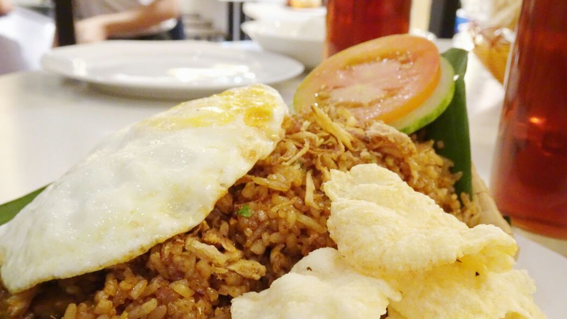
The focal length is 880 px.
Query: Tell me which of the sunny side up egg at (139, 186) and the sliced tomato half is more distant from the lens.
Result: The sliced tomato half.
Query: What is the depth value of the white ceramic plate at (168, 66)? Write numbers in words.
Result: Sixty-nine centimetres.
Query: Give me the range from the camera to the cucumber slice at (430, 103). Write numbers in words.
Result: Forty centimetres.
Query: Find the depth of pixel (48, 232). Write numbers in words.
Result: Thirty-two centimetres.
